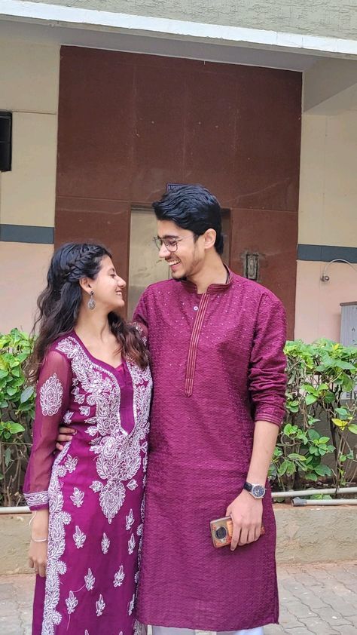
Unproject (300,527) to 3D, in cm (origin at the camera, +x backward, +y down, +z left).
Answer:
(-432, 129, -75)

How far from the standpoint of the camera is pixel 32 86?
6859 millimetres

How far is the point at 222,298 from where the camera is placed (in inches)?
91.7

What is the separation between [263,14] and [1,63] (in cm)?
293

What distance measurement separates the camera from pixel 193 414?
2240mm

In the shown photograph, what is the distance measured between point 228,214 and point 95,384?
5.37 metres

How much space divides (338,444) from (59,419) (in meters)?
2.73

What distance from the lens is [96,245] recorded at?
234cm

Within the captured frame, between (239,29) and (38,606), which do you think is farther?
(239,29)

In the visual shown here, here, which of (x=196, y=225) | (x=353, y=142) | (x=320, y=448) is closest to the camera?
(x=196, y=225)

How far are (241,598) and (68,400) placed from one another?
838 mm

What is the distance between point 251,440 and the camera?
2.29 m

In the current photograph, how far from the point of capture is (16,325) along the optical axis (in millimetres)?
6871

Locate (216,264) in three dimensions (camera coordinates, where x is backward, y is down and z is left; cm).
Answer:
(-235, -18, -13)

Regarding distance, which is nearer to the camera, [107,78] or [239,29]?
[239,29]

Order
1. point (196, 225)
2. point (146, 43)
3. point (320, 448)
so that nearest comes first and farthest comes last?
1. point (196, 225)
2. point (320, 448)
3. point (146, 43)

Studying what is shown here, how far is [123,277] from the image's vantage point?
7066mm

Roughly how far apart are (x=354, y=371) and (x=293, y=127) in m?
3.91

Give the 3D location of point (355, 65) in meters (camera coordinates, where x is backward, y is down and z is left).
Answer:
(-6.25, -2.23, -1.57)

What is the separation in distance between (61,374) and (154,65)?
5572 millimetres

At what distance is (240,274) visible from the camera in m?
7.40

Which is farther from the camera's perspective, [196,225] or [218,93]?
[218,93]

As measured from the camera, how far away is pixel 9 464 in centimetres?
416
